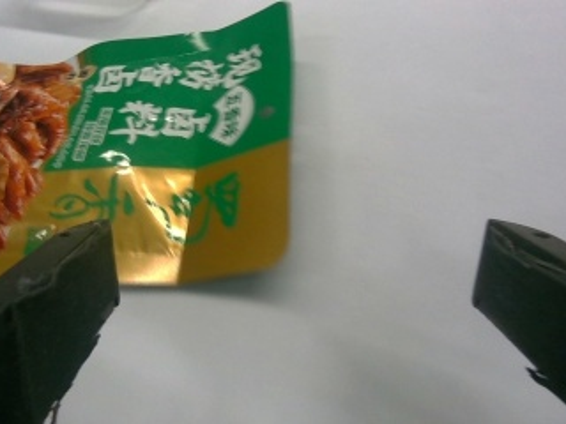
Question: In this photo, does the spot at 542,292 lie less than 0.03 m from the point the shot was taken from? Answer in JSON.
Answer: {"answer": false}

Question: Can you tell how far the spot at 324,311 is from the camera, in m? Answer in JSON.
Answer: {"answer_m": 0.156}

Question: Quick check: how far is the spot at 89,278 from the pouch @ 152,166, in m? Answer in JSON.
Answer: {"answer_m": 0.123}

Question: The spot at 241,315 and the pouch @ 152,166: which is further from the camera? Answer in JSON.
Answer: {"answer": "pouch @ 152,166"}

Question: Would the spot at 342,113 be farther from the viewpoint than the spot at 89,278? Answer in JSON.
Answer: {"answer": true}

